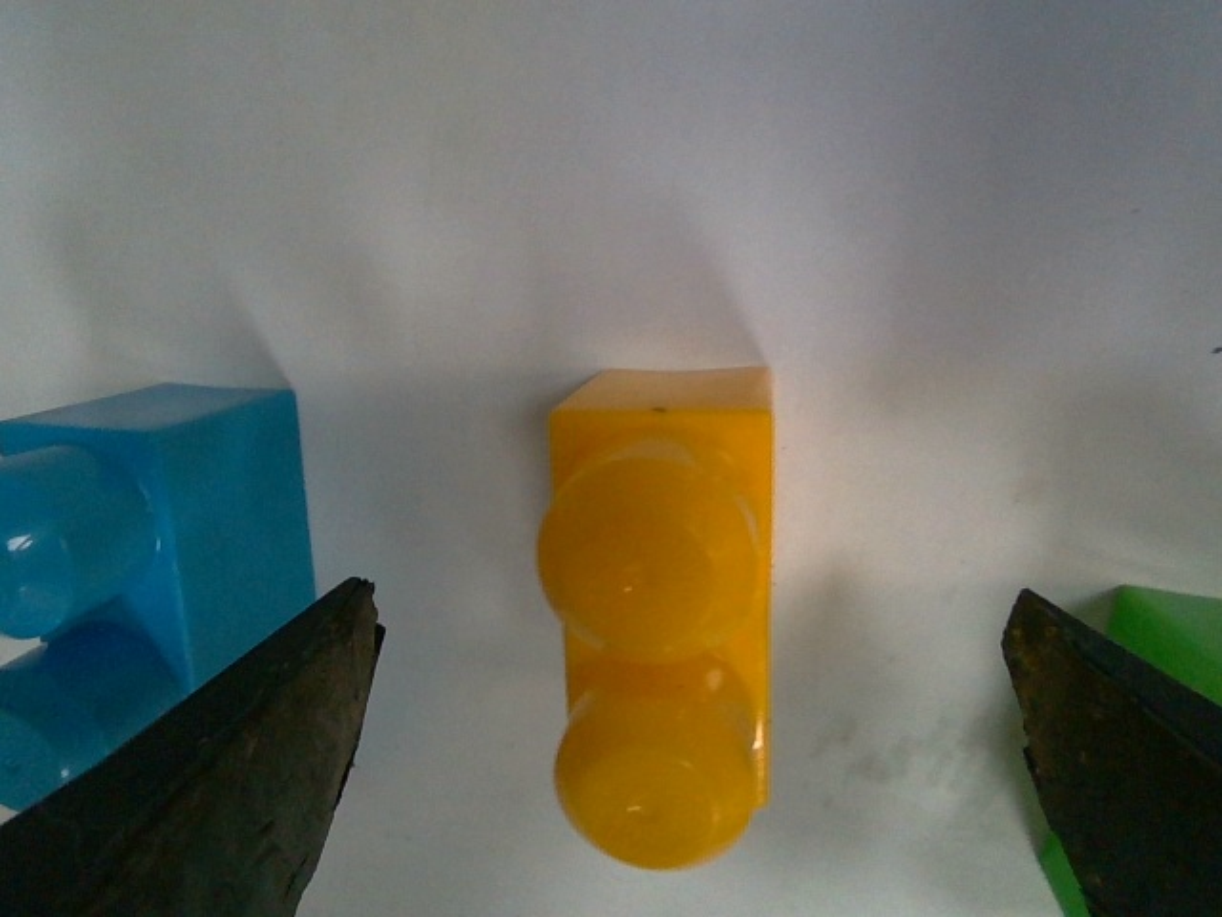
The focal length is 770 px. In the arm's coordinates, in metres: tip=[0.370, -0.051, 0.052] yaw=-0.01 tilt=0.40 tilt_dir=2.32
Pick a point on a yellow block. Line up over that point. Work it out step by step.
Yellow block: at (659, 621)
Where the gripper would land: (687, 607)
Error right in the image ~ -0.003 m
Error up in the image ~ 0.000 m
Image right, in the arm's axes = (cos(yaw), sin(yaw)) = (cos(-0.01), sin(-0.01)) = (1.000, -0.010)
Image up, in the arm's axes = (-sin(yaw), cos(yaw)) = (0.010, 1.000)
Move = error right * image right + error up * image up = -0.003 * (1.000, -0.010) + 0.000 * (0.010, 1.000) = (-0.003, 0.000) m
New position = tip + move = (0.370, -0.051) + (-0.003, 0.000) = (0.367, -0.051) m
Length of the move = sqrt((-0.003)**2 + 0.000**2) = 0.003 m
Lined up to begin with (within 0.02 m)? 0.003 < 0.02, so yes
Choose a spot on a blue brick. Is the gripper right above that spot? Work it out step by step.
Blue brick: at (134, 554)
Where the gripper would land: (687, 607)
Error right in the image ~ -0.092 m
Error up in the image ~ -0.003 m
Image right, in the arm's axes = (cos(yaw), sin(yaw)) = (cos(-0.01), sin(-0.01)) = (1.000, -0.010)
Image up, in the arm's axes = (-sin(yaw), cos(yaw)) = (0.010, 1.000)
Move = error right * image right + error up * image up = -0.092 * (1.000, -0.010) + (-0.003) * (0.010, 1.000) = (-0.092, -0.002) m
New position = tip + move = (0.370, -0.051) + (-0.092, -0.002) = (0.278, -0.053) m
Length of the move = sqrt((-0.092)**2 + (-0.002)**2) = 0.092 m
Lined up (within 0.02 m)? 0.092 >= 0.02, so no
